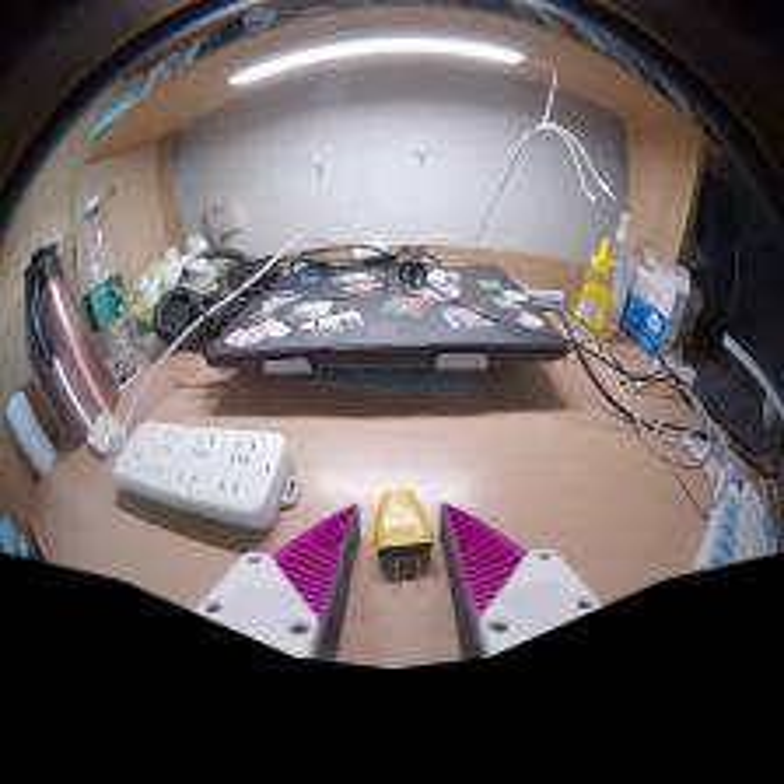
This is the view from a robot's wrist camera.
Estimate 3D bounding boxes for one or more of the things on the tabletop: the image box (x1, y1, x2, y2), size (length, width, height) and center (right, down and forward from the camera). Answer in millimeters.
1. white power strip: [116, 424, 298, 528]; [185, 74, 31]; [-163, 67, 205] mm

